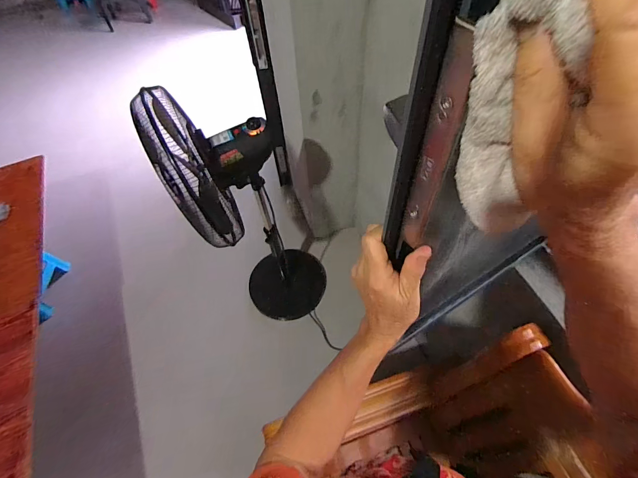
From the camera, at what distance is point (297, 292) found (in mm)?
1891

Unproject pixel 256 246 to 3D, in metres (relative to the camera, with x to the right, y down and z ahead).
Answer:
(-0.387, 0.044, 2.086)

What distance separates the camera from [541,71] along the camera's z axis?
0.14 m

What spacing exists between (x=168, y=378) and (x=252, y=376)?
1.521 feet

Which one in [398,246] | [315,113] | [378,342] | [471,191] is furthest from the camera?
[315,113]

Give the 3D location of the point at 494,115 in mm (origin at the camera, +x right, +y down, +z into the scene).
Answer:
(85, -60, 166)

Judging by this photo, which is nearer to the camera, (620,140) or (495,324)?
(620,140)

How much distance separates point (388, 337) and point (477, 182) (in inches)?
7.93

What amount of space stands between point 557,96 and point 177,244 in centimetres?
207.8

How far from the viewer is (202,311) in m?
2.02

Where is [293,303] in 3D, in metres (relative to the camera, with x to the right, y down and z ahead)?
(-0.143, 0.362, 1.893)

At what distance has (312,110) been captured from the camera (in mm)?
1312

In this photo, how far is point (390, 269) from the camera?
0.32m

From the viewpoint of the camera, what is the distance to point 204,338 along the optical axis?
6.515 feet

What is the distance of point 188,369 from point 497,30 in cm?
214.1

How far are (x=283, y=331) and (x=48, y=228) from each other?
1.56m

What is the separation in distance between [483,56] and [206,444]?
6.731 ft

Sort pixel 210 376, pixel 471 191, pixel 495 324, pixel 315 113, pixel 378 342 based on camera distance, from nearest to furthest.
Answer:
1. pixel 471 191
2. pixel 378 342
3. pixel 495 324
4. pixel 315 113
5. pixel 210 376

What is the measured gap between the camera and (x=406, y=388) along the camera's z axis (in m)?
1.11

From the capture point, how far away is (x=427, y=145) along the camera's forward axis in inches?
8.56

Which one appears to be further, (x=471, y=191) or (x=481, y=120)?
(x=471, y=191)

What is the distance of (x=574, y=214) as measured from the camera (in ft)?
0.53

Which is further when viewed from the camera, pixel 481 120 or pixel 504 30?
pixel 481 120
